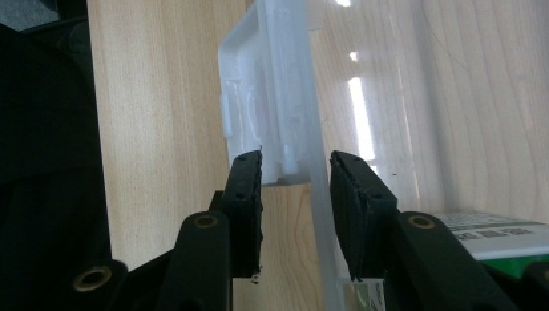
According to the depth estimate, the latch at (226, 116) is 13.2 centimeters from the camera.
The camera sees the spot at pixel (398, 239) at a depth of 6.6 centimeters.
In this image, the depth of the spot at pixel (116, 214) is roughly 18.8 centimeters.
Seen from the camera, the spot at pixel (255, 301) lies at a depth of 17.6 centimeters.
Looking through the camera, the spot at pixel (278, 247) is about 17.8 centimeters away.
